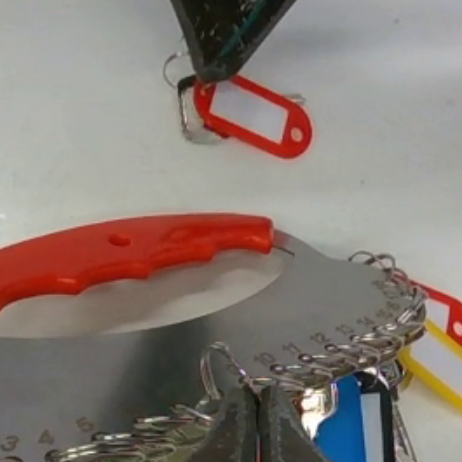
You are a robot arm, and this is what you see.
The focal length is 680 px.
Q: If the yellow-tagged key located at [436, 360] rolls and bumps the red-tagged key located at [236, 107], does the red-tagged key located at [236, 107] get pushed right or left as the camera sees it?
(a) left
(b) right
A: a
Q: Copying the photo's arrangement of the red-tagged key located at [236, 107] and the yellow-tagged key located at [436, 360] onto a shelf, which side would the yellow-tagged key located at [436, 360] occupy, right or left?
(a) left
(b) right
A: b
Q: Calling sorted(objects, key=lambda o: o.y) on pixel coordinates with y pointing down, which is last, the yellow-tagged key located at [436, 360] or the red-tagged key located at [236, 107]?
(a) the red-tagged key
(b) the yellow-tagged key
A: b
